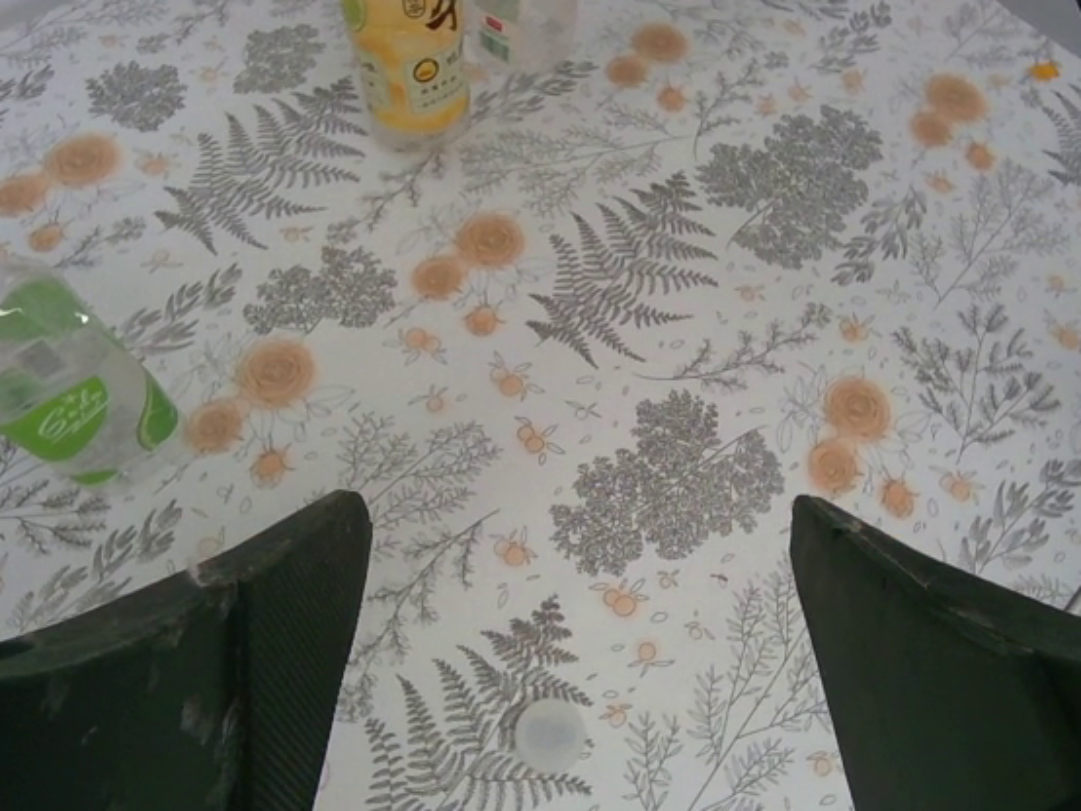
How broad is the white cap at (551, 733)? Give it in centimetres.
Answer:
Approx. 3.4 centimetres
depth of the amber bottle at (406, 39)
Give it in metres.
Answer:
Approx. 0.410 metres
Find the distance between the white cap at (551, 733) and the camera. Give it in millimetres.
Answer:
Approx. 352 millimetres
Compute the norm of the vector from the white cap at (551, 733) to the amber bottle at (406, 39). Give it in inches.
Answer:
Approx. 14.3 inches
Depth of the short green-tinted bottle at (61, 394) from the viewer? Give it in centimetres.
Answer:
Approx. 29.8 centimetres
